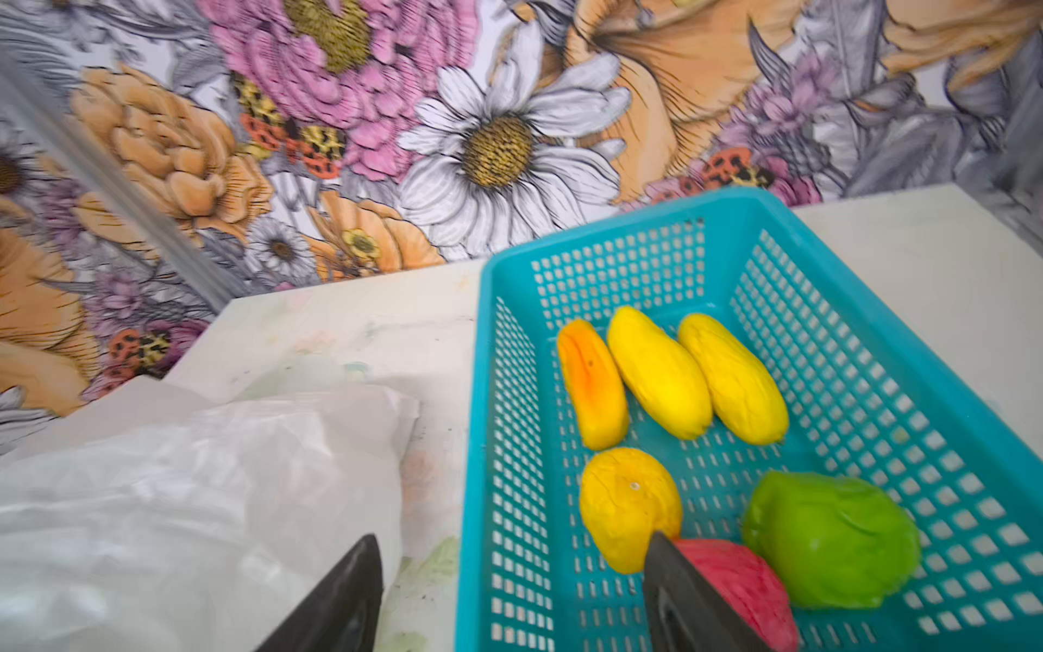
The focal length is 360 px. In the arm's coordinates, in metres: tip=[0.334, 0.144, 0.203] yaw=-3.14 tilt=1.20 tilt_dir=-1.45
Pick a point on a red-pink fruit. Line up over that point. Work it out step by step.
Red-pink fruit: at (739, 588)
Where the gripper would land: (600, 632)
Offset right in the picture ≈ 0.084 m
Offset up in the picture ≈ 0.015 m
Picture right, in the arm's axes = (cos(yaw), sin(yaw)) = (cos(-3.14), sin(-3.14)) = (-1.000, -0.002)
Picture up, in the arm's axes = (-sin(yaw), cos(yaw)) = (0.002, -1.000)
Move = offset right * picture right + offset up * picture up = 0.084 * (-1.000, -0.002) + 0.015 * (0.002, -1.000) = (-0.084, -0.015) m
Goal = tip + move = (0.334, 0.144) + (-0.084, -0.015) = (0.250, 0.129) m
Distance to move = sqrt((-0.084)^2 + (-0.015)^2) = 0.085 m
Lined up to begin with (within 0.02 m)? 0.085 >= 0.02, so no
